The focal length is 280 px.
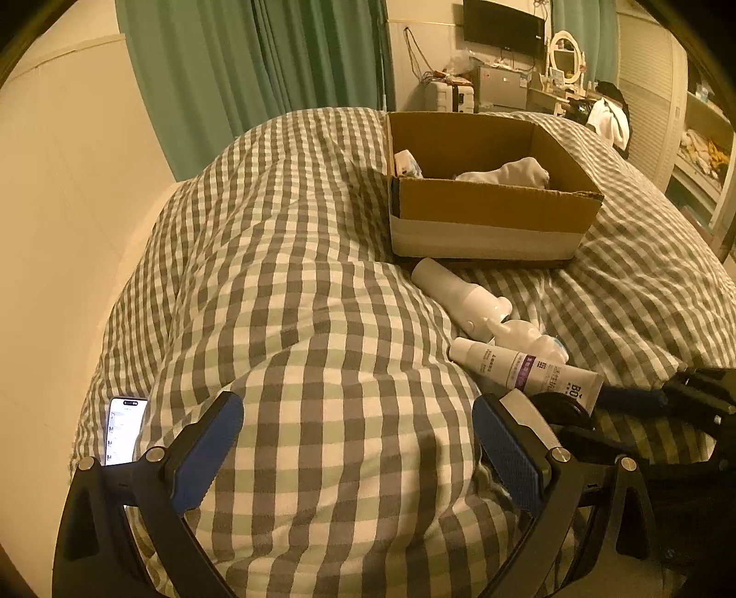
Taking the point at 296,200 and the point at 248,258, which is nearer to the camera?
the point at 248,258

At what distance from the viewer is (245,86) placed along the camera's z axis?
3.700 ft

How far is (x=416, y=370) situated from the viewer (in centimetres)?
16.0

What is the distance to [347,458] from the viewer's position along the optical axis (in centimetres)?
11.1

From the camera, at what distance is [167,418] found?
13.3cm

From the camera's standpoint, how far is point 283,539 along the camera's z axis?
84 mm

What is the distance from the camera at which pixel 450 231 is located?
0.238 meters

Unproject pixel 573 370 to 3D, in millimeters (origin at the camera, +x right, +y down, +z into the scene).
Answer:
(134, 34, 135)

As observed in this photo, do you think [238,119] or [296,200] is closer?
[296,200]

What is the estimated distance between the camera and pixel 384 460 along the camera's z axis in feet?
0.375

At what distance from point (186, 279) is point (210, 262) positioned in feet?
0.243

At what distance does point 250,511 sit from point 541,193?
29.1cm

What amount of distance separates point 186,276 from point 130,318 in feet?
0.399

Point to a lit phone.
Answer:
(123,428)

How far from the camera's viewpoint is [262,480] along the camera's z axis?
0.322 ft

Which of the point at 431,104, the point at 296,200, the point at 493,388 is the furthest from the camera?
the point at 431,104

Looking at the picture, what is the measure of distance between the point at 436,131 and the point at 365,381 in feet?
1.129

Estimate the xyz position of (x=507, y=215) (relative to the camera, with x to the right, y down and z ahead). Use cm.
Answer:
(13.3, -8.8, 21.3)
